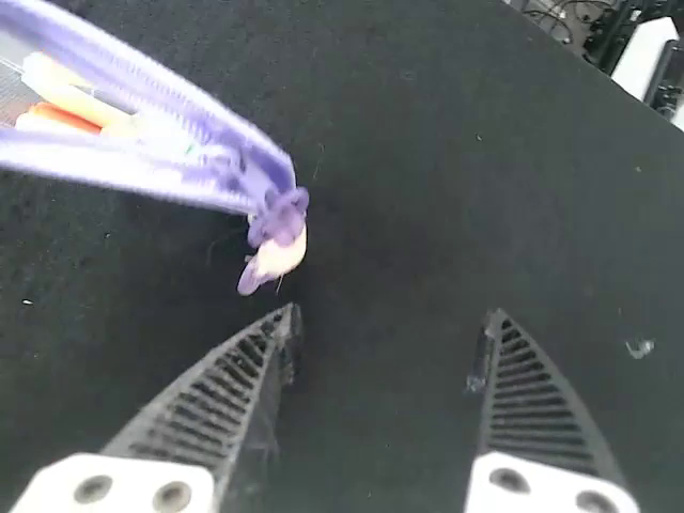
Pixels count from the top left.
### What's the depth of the spot at pixel (597, 245) in this frame? Reply in plain English.
The camera sees the spot at pixel (597, 245) at a depth of 0.36 metres.

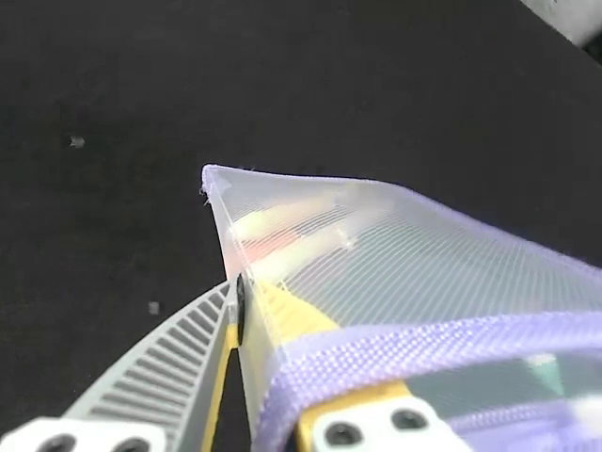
### What's the depth of the spot at pixel (257, 303) in this frame? Reply in plain English.
The camera sees the spot at pixel (257, 303) at a depth of 0.11 metres.

